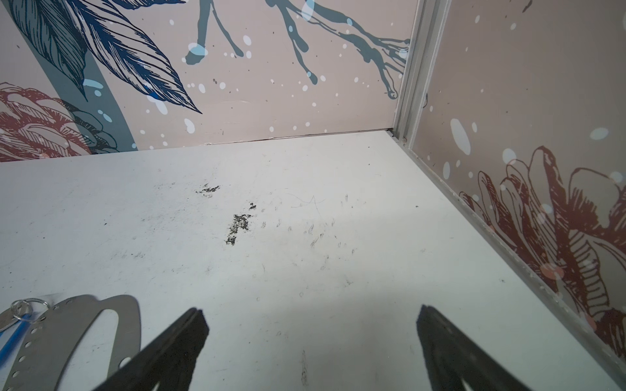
How far am I from the plate at (57, 335), measured at the fingertips (centimetres)?
23.7
